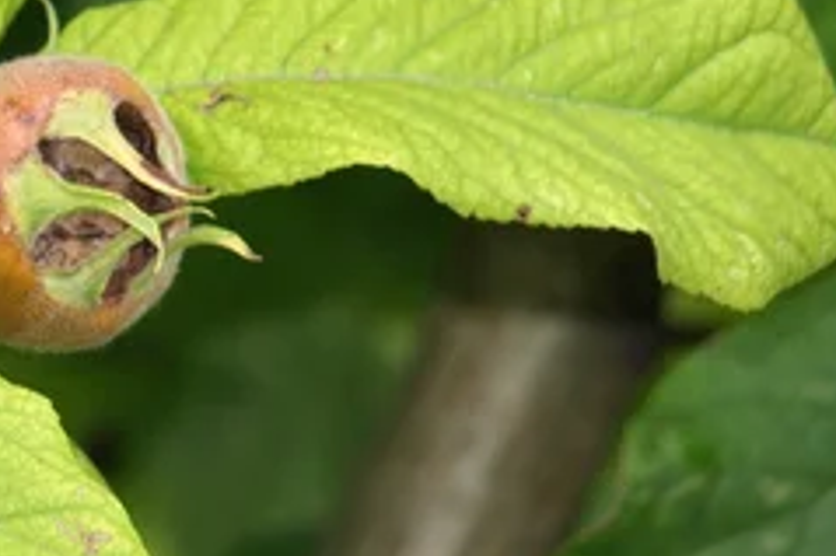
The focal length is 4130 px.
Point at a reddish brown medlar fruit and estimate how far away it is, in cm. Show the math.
Pixel: (54, 204)
Endpoints: (1, 68), (106, 340)
Apparent span = sqrt((106 - 1)^2 + (340 - 68)^2) = 292 px
Physical span: about 3.4 cm
Distance from the camera = focal length * physical span / apparent span = 4130 * 3.4 / 292 = 48.1 cm
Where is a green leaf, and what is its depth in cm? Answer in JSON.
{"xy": [519, 99], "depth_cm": 51.2}
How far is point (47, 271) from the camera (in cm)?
48.3
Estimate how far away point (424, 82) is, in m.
0.513
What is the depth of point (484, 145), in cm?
50.2
